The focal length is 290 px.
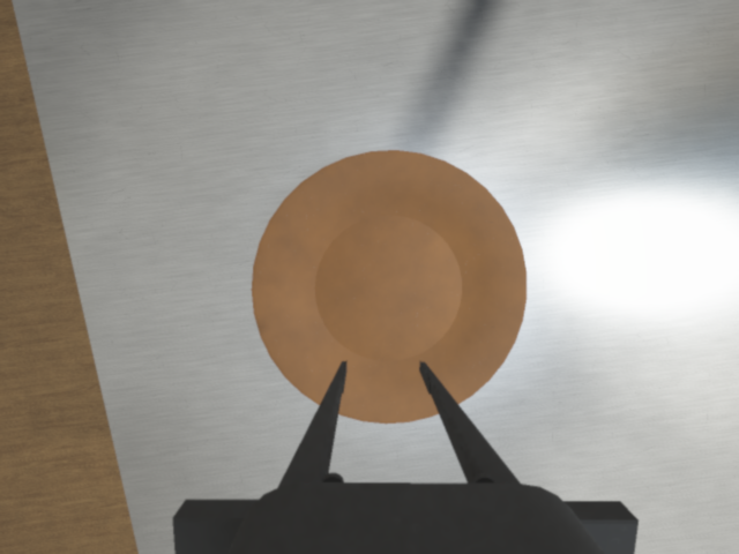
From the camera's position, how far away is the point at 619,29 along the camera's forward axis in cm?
25.9

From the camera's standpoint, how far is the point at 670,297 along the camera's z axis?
0.284 m

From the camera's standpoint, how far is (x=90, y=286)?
27.2cm

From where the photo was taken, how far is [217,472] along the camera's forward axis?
0.294 meters

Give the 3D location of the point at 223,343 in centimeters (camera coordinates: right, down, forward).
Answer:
(-14.0, 6.3, 28.0)

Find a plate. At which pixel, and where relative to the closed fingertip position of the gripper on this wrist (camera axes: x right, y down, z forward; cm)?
(389, 284), offset (1.1, -4.3, 10.9)

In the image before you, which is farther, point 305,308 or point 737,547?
point 737,547

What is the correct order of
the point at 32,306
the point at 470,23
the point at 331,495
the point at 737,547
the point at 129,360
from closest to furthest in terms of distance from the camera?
the point at 331,495, the point at 470,23, the point at 129,360, the point at 737,547, the point at 32,306

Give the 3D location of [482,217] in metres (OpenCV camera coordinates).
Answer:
(0.098, -0.052, 0.255)

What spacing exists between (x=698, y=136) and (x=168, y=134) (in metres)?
0.481

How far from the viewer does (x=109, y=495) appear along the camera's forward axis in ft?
3.425

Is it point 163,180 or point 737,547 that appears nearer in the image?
point 163,180

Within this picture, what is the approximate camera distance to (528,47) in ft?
0.849

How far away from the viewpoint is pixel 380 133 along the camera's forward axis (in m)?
0.264

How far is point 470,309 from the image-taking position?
27.4 centimetres

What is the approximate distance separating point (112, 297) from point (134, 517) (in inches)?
8.89

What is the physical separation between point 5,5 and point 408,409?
1.587 metres

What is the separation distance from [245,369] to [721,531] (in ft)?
1.727
